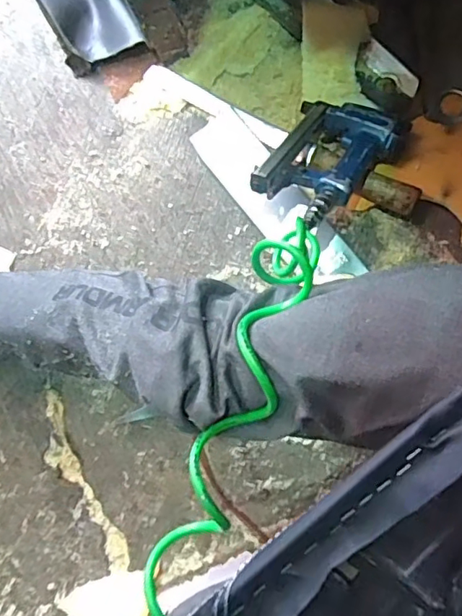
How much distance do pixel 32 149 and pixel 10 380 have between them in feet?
0.987

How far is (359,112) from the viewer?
65.2cm

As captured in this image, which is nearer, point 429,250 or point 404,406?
point 404,406

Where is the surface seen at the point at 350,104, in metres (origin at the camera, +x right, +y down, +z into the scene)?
(0.155, -0.264, 0.669)

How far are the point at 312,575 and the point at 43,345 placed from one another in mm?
311

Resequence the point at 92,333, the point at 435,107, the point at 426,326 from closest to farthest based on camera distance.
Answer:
the point at 426,326 < the point at 92,333 < the point at 435,107

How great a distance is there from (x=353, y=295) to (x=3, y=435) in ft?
1.601

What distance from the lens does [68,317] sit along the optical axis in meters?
0.500

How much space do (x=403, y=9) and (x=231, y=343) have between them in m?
0.556

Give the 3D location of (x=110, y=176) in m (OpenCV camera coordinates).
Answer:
(-0.160, -0.177, 0.723)

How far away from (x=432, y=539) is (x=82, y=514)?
0.479 metres

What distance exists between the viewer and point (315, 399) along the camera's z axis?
16.72 inches

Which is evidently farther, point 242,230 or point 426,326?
point 242,230

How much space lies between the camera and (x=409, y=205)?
64.7 cm

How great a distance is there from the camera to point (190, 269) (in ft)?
2.322

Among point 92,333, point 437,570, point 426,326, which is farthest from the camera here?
point 92,333

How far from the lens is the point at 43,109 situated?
2.420 feet

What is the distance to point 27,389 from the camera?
71.4 cm

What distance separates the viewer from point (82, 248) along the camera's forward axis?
718 mm

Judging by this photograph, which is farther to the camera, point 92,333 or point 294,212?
point 294,212

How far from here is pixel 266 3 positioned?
719 millimetres

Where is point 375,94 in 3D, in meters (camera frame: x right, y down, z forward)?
(0.190, -0.279, 0.673)

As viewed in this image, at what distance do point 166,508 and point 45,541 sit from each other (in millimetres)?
146
